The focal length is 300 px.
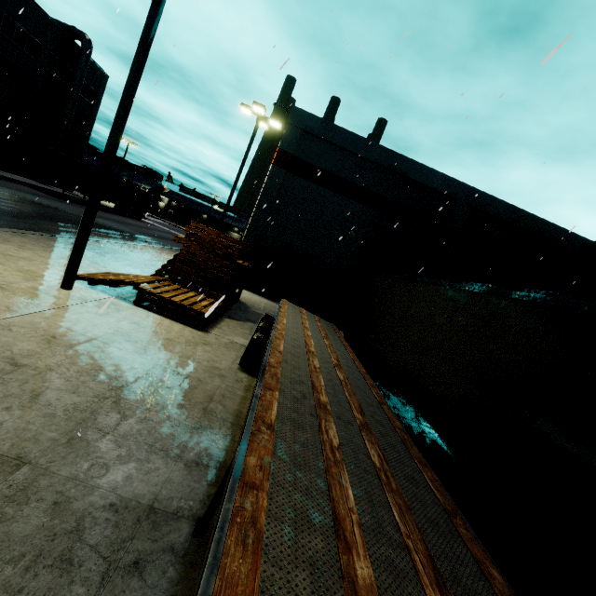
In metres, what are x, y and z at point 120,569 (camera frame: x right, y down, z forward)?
(-1.41, 2.16, 2.37)

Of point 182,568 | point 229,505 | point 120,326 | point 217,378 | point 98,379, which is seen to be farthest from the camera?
point 120,326

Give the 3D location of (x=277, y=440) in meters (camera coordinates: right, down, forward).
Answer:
(-0.17, 1.13, 2.35)

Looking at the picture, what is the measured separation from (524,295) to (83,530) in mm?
6093

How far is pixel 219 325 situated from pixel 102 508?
266 inches

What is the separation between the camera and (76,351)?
196 inches

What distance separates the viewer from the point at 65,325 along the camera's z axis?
18.5 feet

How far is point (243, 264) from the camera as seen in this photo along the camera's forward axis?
1176cm

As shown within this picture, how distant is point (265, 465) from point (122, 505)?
1903 millimetres

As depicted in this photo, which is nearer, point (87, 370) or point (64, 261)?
point (87, 370)

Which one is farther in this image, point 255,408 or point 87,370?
point 87,370

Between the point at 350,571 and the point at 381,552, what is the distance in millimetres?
352

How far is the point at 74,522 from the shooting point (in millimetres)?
2551

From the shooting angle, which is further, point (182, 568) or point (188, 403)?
point (188, 403)

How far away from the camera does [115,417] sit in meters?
3.90

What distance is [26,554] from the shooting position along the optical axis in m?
2.23

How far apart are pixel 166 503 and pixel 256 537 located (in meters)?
2.15

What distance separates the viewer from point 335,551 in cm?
165

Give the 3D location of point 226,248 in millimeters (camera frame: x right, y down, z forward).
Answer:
(-2488, -1740, 10406)

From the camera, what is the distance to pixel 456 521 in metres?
2.52

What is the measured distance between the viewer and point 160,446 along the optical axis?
3740mm

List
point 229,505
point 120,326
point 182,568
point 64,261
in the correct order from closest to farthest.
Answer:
point 229,505 → point 182,568 → point 120,326 → point 64,261

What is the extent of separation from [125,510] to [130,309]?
19.3 feet
